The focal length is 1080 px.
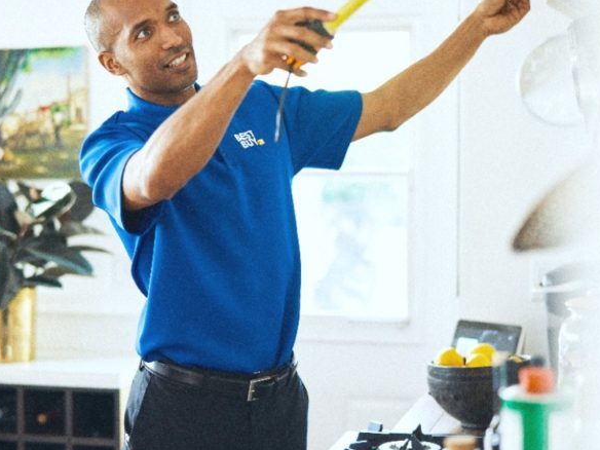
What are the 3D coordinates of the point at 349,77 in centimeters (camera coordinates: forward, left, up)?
(374, -17, 51)

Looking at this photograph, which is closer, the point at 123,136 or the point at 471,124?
the point at 123,136

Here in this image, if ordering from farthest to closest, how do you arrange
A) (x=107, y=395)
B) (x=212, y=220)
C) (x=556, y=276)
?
1. (x=107, y=395)
2. (x=556, y=276)
3. (x=212, y=220)

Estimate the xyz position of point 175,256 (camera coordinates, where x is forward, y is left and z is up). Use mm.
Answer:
(1922, 224, -56)

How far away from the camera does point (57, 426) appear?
3.52 m

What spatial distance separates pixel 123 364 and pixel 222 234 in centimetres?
182

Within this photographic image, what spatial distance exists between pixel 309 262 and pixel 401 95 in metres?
1.74

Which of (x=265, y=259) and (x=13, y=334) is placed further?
(x=13, y=334)

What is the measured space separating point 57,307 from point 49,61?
90 cm

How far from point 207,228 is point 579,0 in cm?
79

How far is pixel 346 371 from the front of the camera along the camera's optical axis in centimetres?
369

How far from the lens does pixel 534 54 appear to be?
1.69m

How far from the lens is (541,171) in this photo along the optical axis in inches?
127

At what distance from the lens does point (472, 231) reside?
325 cm

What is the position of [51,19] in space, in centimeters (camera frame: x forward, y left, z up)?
(388, 91, 75)

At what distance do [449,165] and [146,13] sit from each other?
182 cm

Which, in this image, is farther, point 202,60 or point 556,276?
point 202,60

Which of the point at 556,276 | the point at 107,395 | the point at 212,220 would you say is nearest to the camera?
the point at 212,220

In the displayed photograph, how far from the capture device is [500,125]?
3213 mm

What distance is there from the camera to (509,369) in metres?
1.33

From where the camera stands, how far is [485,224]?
3.24 meters

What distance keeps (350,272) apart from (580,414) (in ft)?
8.60

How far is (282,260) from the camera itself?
197 cm
